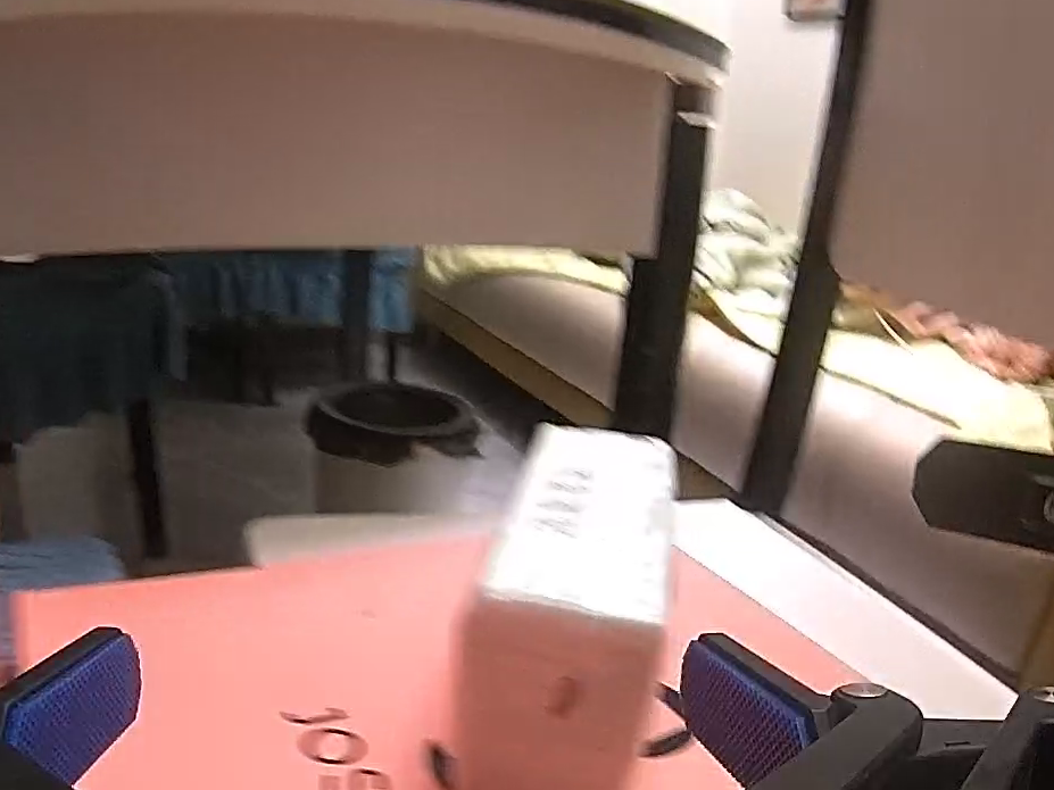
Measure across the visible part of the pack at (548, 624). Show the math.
True span ≈ 4.8 cm
Edges: (466, 608), (663, 647)
Span in pixels = √((663 − 466)² + (647 − 608)²) = 201 px
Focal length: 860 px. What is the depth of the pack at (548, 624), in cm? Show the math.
Depth = focal length × true span ÷ span in pixels = 860 × 4.8 ÷ 201 = 20.5 cm
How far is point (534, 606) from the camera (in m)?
0.200
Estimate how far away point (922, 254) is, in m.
0.416
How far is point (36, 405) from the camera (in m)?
1.036
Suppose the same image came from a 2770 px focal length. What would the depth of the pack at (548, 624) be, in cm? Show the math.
Depth = focal length × true span ÷ span in pixels = 2770 × 4.8 ÷ 201 = 66.1 cm
